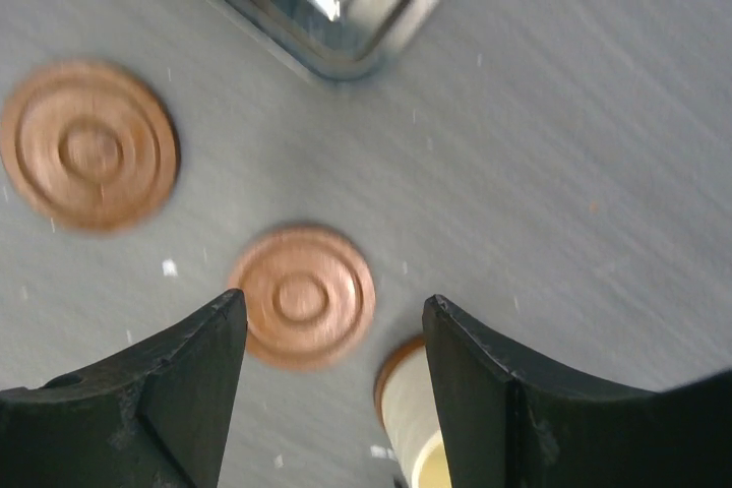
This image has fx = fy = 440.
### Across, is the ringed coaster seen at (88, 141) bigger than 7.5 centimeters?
yep

